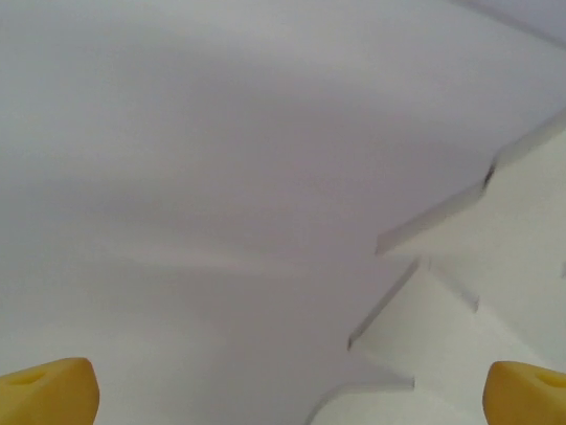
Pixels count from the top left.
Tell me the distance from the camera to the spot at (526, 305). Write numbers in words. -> thirty-eight centimetres
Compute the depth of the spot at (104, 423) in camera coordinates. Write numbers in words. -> twenty centimetres
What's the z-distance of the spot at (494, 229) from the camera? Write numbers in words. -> forty centimetres
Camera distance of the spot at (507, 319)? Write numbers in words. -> thirty-six centimetres
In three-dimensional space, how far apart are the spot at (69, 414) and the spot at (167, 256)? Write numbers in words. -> seventeen centimetres
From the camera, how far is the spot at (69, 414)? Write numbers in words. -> eight centimetres
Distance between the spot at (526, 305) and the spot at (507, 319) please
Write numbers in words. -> four centimetres
